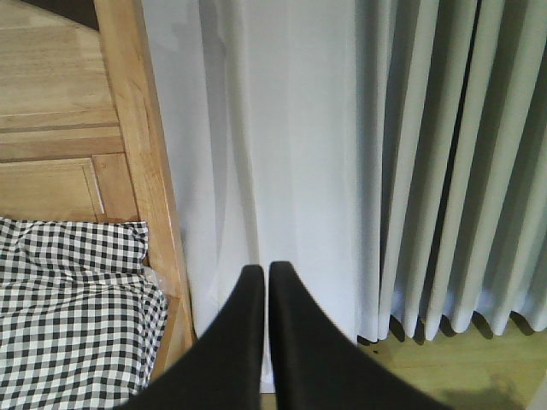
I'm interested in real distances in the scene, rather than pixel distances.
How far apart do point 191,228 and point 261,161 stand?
0.774ft

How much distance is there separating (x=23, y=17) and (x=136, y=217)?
0.398m

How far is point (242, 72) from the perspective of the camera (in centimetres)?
79.6

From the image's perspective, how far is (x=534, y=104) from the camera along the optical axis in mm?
1036

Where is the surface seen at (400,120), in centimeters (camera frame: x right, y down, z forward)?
(31.5, -15.4, 98.5)

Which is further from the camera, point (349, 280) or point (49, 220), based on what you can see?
point (349, 280)

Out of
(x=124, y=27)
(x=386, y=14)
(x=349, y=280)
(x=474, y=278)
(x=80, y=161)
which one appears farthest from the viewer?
(x=474, y=278)

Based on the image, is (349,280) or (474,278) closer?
(349,280)

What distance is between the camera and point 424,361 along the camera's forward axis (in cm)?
124.5

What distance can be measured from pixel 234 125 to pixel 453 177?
21.88 inches

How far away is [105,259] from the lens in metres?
0.818

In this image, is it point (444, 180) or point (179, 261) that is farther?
point (444, 180)

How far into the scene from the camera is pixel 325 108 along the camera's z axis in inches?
34.53

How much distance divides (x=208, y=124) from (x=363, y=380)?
0.874 meters

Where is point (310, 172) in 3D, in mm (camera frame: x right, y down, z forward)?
(102, -31, 927)

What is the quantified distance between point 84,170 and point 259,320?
80.1 centimetres

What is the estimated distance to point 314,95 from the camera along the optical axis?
34.22 inches

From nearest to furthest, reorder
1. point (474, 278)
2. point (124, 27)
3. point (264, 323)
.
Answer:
point (264, 323) < point (124, 27) < point (474, 278)

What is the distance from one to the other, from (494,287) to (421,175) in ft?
1.505

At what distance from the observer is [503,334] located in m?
1.318

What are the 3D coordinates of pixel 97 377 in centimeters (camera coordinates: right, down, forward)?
(-23.7, 27.0, 60.6)

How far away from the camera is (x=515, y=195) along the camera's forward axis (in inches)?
44.51

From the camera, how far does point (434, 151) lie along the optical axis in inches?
40.32
